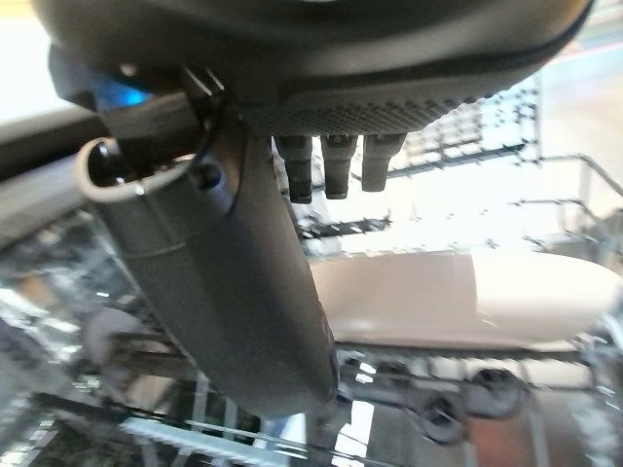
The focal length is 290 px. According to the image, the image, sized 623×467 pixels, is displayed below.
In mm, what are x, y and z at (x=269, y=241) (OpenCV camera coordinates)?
(-9, 0, 62)

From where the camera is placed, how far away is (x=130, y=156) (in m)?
0.05

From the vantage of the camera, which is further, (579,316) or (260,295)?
(579,316)

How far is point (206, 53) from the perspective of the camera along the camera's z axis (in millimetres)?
45

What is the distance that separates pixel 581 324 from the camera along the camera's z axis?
152 mm

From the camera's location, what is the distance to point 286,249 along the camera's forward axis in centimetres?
6.8

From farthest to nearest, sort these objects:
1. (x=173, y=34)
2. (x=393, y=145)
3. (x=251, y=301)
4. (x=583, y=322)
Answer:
(x=583, y=322), (x=393, y=145), (x=251, y=301), (x=173, y=34)

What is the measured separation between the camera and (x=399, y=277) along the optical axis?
0.16 m

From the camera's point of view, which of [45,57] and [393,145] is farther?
[45,57]

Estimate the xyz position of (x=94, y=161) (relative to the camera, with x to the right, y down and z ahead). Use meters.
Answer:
(-0.038, -0.015, 0.053)

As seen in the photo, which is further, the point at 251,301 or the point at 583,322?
the point at 583,322

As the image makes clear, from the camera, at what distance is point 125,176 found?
0.175 ft

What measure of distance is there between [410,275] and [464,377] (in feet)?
0.33

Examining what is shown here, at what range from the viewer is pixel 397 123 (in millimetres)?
65

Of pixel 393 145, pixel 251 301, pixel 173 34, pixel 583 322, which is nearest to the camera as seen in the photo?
pixel 173 34

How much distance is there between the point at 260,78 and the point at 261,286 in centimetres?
3.9

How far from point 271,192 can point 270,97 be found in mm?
18

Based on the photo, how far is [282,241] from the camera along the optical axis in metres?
0.07

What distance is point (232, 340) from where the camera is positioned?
0.223 feet

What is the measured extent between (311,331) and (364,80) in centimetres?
6.0

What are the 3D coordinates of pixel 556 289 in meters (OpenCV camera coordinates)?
(0.131, 0.024, 0.158)

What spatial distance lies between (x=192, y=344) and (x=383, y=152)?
9.1cm

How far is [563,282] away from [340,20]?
18.4cm
